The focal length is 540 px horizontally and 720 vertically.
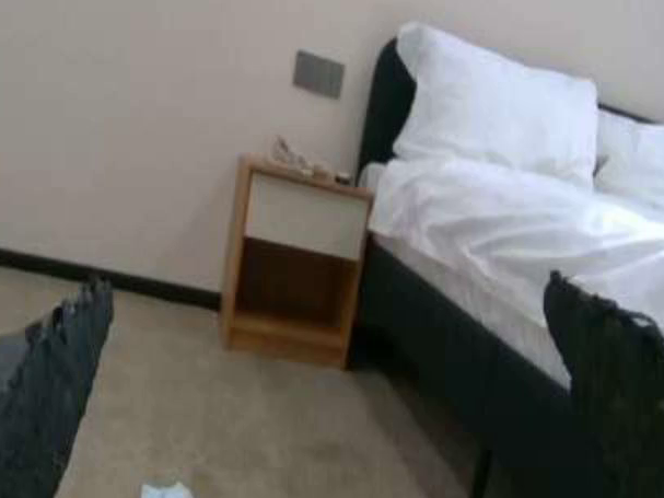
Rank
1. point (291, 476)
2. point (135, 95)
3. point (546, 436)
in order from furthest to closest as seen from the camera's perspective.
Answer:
point (135, 95) → point (291, 476) → point (546, 436)

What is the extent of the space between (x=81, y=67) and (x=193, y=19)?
14.97 inches

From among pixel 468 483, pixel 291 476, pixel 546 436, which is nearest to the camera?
pixel 546 436

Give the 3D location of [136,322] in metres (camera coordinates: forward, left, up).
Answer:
(1.604, 0.611, -0.170)

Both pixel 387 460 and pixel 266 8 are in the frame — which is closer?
pixel 387 460

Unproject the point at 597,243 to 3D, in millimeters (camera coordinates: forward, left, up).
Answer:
(808, -385, 5)

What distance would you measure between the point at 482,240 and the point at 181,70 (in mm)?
1149

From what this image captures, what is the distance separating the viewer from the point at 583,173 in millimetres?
1838

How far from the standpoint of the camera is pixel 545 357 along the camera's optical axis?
0.89 m

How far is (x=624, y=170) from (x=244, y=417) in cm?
150.8

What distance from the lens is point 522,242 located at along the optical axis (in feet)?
3.19

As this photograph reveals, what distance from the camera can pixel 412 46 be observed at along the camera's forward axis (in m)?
1.84

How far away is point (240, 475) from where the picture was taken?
1.07m

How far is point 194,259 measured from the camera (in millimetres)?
1867

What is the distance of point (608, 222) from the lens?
833mm

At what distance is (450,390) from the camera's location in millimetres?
1194

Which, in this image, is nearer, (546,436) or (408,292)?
(546,436)

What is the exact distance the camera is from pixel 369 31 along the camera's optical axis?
1927 mm

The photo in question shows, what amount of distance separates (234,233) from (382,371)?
59.9 centimetres

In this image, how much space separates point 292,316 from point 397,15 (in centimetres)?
87.9

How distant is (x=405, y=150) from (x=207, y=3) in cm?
74.7

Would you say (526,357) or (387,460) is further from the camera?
(387,460)

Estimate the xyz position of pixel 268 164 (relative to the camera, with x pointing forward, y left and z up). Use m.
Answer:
(1.584, 0.191, 0.187)
